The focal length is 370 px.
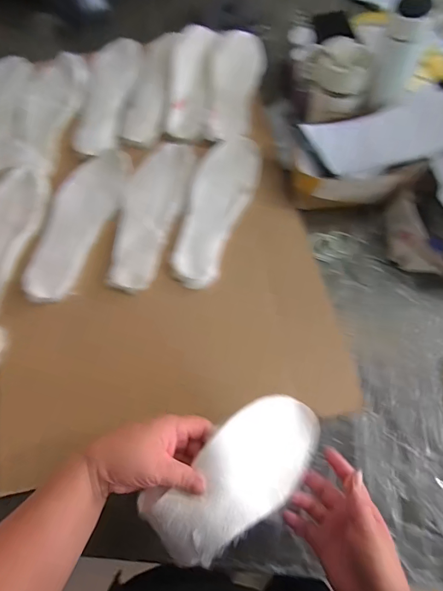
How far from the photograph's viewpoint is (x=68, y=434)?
1.634ft

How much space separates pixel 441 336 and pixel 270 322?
251mm

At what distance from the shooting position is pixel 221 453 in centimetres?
37.2

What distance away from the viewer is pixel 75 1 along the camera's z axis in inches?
31.26

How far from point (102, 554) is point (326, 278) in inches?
19.79

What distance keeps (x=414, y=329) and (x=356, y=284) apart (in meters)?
0.106

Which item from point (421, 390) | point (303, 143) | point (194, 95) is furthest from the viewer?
point (194, 95)

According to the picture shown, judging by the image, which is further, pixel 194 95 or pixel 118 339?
pixel 194 95

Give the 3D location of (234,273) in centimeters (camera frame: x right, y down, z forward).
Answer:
(2.1, -3.7, 61.3)

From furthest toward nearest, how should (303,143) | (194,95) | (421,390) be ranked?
(194,95)
(303,143)
(421,390)

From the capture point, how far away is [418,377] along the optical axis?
1.728ft

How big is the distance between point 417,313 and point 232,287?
0.286m

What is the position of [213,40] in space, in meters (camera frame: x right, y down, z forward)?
(-0.016, -0.500, 0.726)

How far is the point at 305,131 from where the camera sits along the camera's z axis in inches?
23.48

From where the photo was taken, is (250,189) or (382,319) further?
(250,189)

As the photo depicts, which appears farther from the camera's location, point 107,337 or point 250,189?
point 250,189

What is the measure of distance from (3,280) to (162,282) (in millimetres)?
249

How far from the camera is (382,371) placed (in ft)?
1.750

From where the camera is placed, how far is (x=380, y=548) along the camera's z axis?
1.096ft

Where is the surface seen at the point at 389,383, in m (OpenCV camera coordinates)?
(0.239, 0.125, 0.525)

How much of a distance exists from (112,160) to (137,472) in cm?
50.4

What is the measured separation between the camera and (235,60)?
2.345ft

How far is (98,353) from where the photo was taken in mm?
540
